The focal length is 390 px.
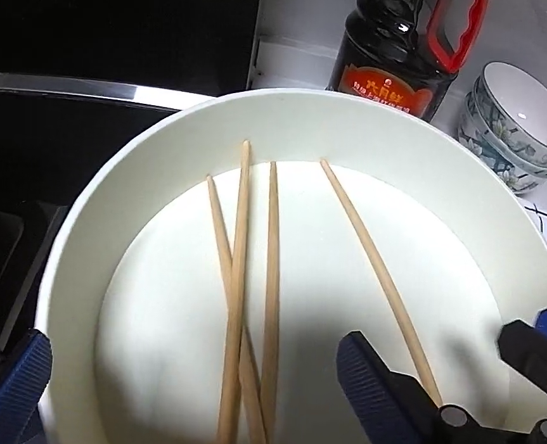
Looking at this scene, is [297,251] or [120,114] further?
[120,114]

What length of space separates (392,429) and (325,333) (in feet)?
0.426

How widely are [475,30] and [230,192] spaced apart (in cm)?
21.8

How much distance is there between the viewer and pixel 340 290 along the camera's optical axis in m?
0.227

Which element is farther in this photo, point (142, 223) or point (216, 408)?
point (142, 223)

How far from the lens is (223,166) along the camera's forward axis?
25.0 cm

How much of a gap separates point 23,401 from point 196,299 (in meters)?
0.131

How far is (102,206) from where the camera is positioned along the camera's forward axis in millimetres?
174

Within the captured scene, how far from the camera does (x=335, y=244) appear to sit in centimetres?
24.5

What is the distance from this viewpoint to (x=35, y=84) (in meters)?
0.317

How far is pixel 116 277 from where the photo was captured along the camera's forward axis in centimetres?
20.0

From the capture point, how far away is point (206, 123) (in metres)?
0.218

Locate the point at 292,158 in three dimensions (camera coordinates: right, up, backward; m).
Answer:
(0.014, 0.045, -0.271)

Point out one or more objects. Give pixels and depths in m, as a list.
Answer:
- single chopstick [388,285]: 0.233 m
- cream plate [322,122]: 0.255 m

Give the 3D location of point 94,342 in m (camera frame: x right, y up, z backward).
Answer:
(-0.089, -0.062, -0.176)

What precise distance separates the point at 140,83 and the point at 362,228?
23.1 centimetres

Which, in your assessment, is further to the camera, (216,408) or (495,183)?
(495,183)

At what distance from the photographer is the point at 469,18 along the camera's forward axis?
230mm
